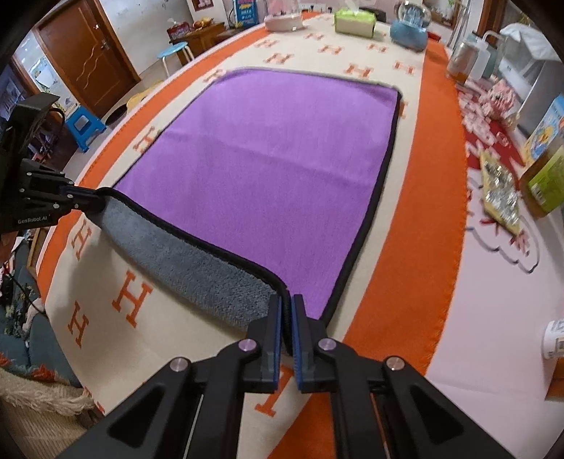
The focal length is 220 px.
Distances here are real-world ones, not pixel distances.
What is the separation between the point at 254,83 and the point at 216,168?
17.0 cm

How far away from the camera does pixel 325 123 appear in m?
0.227

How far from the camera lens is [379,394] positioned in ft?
0.190

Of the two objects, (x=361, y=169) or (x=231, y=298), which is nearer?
(x=231, y=298)

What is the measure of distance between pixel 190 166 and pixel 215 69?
274mm

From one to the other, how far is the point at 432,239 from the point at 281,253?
13.7cm

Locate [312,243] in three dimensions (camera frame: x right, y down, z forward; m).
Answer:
(0.024, 0.011, 0.175)

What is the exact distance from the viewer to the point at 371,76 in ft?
0.912

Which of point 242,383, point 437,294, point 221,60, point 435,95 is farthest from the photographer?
point 221,60

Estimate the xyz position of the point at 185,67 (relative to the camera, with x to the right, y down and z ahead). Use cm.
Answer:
(-22.5, -38.2, 37.8)

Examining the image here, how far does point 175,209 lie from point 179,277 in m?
0.074

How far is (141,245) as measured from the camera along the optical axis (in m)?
0.180

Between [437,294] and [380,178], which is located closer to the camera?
[437,294]

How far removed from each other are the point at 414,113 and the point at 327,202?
205 millimetres

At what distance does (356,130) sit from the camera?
0.219 meters

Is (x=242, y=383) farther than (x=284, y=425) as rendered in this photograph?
No

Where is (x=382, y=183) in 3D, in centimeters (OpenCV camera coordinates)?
(9.3, -4.4, 19.0)

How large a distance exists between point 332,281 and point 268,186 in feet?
0.333

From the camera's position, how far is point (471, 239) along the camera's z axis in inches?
6.36

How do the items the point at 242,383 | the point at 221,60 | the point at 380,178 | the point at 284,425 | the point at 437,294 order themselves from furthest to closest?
1. the point at 221,60
2. the point at 380,178
3. the point at 437,294
4. the point at 284,425
5. the point at 242,383

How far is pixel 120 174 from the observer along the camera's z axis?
0.249m

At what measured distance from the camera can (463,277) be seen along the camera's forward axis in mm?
149

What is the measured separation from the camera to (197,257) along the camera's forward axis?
0.166 m
